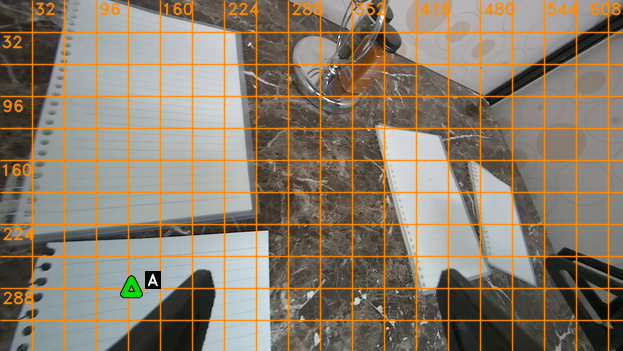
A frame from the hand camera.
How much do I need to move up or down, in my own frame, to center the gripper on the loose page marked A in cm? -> Down 10.0 cm
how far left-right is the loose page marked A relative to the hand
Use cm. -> Left 16.1 cm
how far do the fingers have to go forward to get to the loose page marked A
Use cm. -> 6.8 cm
